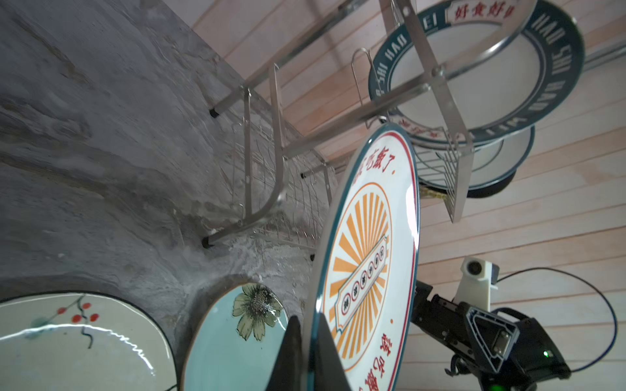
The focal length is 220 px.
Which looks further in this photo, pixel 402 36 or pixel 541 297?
pixel 541 297

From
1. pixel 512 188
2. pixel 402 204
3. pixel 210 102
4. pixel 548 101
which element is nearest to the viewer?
pixel 402 204

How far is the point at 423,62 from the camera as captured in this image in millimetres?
233

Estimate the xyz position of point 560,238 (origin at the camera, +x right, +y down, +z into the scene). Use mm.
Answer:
(714, 102, 616)

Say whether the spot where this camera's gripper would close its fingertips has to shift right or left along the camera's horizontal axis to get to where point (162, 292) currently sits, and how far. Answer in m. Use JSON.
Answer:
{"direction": "left", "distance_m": 0.166}

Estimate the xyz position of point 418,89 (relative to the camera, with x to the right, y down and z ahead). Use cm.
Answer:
(11.5, -10.8, 22.8)

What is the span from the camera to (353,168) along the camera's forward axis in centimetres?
9.7

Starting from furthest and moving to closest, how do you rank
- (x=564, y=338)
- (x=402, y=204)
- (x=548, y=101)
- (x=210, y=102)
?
(x=564, y=338)
(x=210, y=102)
(x=548, y=101)
(x=402, y=204)

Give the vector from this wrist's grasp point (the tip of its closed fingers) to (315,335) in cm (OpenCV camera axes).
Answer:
(0.3, -0.7, -1.9)

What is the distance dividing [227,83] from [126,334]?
43.7 centimetres

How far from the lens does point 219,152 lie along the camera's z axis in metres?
0.391

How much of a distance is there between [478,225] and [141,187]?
0.892m

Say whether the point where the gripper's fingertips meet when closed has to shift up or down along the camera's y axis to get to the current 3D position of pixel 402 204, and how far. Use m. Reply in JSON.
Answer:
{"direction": "up", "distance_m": 0.047}

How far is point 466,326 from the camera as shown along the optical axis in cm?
28.3

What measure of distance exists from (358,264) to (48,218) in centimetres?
26.6

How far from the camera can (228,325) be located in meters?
0.296

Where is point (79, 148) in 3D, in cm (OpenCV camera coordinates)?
(-23.3, -5.0, 22.4)

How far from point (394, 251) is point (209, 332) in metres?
0.235

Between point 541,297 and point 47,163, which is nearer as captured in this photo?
point 47,163

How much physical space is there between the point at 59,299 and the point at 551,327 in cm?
98.0

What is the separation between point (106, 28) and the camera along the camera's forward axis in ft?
0.934

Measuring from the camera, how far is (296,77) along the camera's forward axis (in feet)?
1.874

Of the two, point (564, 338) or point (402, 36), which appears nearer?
point (402, 36)

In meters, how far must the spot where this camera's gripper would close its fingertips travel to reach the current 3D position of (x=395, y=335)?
0.160

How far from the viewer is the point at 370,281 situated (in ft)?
0.551

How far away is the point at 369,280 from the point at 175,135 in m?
0.325

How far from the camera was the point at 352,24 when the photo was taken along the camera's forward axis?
491mm
